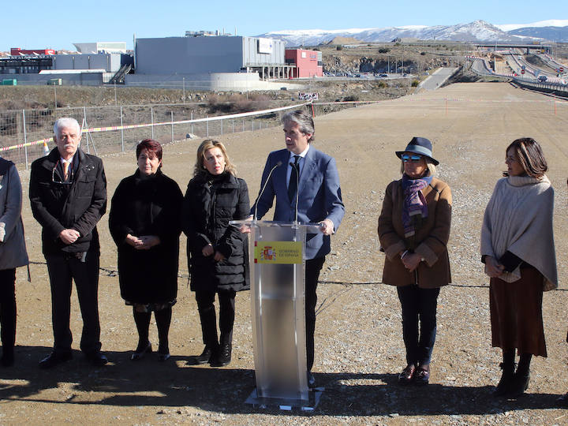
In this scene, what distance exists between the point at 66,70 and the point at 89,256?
267 ft

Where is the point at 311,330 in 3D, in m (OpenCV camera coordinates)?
(0.19, 0.83, 4.44)

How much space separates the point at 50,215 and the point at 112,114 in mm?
29816

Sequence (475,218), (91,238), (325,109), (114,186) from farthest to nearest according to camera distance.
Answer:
(325,109) → (114,186) → (475,218) → (91,238)

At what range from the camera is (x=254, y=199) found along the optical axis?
38.3 feet

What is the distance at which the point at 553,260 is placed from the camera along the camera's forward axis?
4.15 meters

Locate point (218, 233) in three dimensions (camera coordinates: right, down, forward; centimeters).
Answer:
(-48, 15, 467)

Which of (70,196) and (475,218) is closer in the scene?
(70,196)

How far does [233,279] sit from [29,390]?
5.42ft

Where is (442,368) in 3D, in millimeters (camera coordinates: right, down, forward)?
(1218, 1193, 4795)

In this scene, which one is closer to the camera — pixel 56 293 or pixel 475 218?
pixel 56 293

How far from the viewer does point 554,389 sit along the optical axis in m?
4.39

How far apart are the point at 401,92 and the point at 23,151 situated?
53703 millimetres

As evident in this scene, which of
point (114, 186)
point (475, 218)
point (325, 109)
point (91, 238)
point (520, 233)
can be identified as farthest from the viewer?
point (325, 109)

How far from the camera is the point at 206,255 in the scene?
464 cm

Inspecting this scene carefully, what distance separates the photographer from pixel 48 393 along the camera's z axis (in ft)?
14.8

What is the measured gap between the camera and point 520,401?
423 centimetres

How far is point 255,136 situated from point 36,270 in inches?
599

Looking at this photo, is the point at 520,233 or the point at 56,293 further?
the point at 56,293

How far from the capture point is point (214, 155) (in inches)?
183

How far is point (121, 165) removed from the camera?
53.4 ft

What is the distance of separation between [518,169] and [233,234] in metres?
2.05

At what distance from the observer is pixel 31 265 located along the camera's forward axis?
25.6 feet
